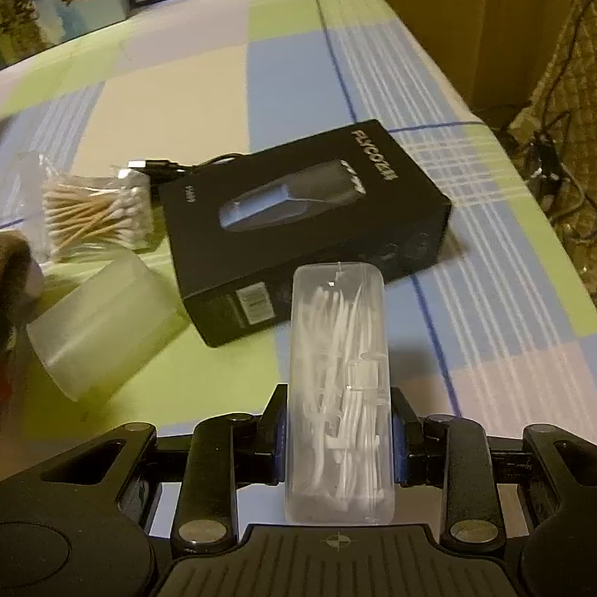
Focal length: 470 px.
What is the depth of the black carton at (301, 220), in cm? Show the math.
True size ~ 12.6 cm
Edges: (175, 269), (426, 174)
Size in the image = sqrt((426 - 175)**2 + (269 - 174)**2) = 268 px
Distance from the camera = focal length * true size / size in the image = 470 * 12.6 / 268 = 22.1 cm
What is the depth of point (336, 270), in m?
0.14
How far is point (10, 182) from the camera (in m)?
0.31
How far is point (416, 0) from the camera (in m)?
0.65
